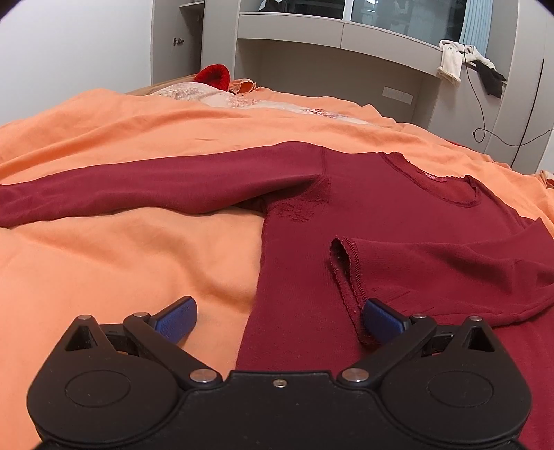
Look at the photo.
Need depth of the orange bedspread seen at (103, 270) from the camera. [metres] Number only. 0.148
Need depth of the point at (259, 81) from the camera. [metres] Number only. 1.889
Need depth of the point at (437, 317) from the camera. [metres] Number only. 0.152
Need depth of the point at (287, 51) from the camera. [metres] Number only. 1.716
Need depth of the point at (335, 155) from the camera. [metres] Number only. 0.354
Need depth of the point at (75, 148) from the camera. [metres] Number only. 0.294
